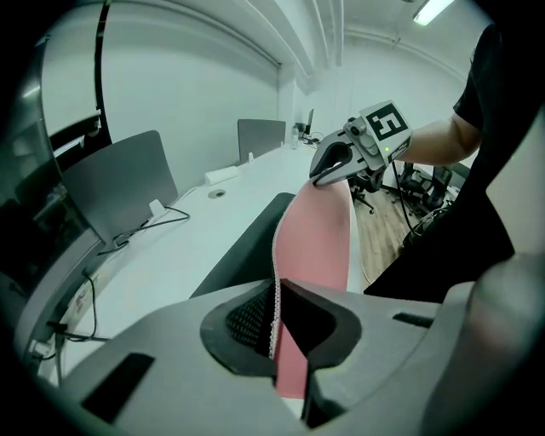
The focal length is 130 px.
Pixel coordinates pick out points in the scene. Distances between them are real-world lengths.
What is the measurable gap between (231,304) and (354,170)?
0.844 feet

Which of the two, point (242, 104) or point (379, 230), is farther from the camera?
point (379, 230)

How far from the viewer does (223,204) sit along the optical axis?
1.320 ft

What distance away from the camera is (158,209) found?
0.331m

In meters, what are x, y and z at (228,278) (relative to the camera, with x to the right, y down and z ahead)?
(-0.083, 0.114, 0.217)

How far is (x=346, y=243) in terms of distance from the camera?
25.8 centimetres

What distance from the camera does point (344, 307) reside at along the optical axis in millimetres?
57

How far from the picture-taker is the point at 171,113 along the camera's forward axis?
1.433 ft

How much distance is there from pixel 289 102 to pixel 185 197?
1.710 metres

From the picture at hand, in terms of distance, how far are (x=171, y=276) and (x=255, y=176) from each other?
1.637ft

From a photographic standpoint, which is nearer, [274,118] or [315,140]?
[274,118]

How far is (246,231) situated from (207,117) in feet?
2.627

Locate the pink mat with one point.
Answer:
(318, 238)

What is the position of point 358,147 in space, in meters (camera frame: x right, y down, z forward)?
(0.153, -0.123, 0.191)

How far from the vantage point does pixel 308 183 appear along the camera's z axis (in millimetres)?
232

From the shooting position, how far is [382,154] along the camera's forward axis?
15.4cm

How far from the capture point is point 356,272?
0.229m

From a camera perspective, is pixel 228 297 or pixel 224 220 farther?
pixel 224 220
